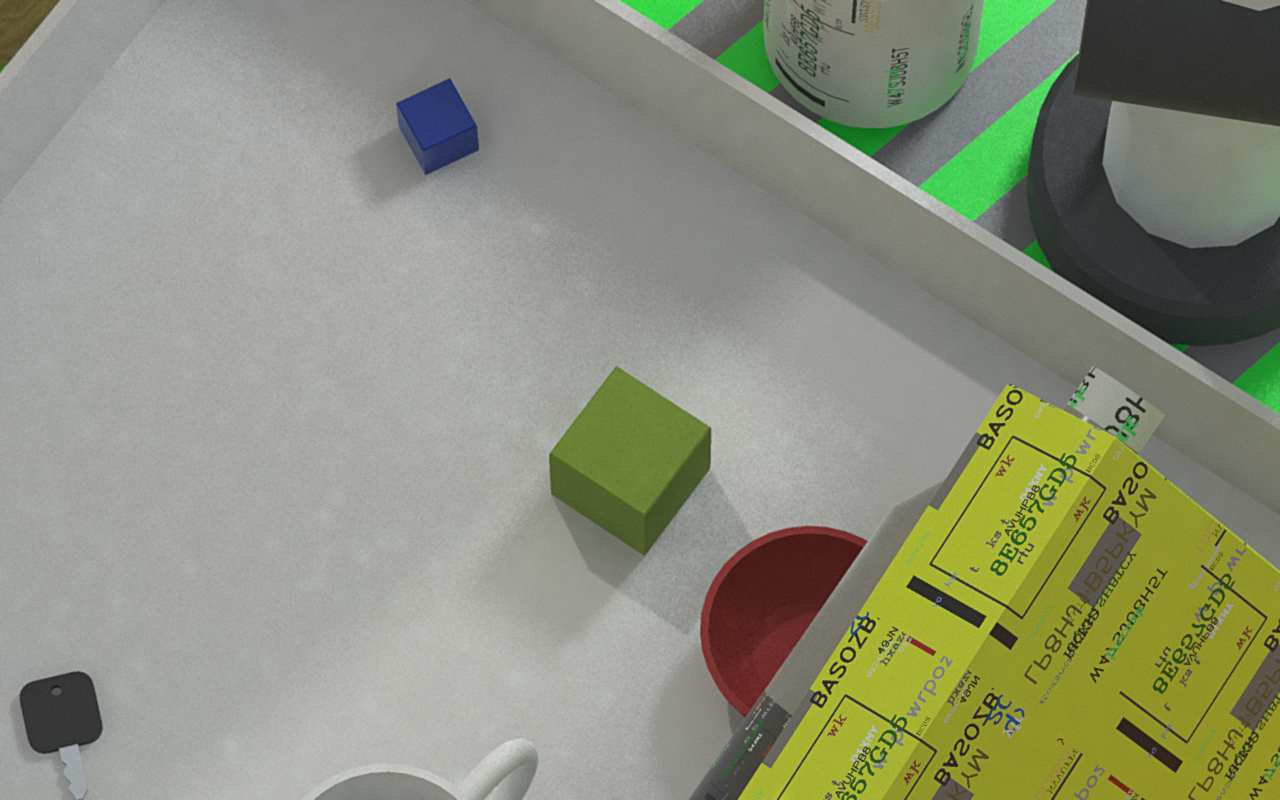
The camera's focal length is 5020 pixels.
How much distance separates the camera from the cube located at (630, 460) in m?
1.82
Is the key located at (63, 721) less than 4 meters out from the lens? Write 1 for yes and 0 for no.
1
What's the depth to the surface at (954, 778) in m?
1.60
how much farther is the surface at (955, 303) compared to the surface at (1164, 562)
Measure in m.
0.26
What's the 3D distance the key located at (63, 721) to the cube located at (630, 460) in m?
0.23
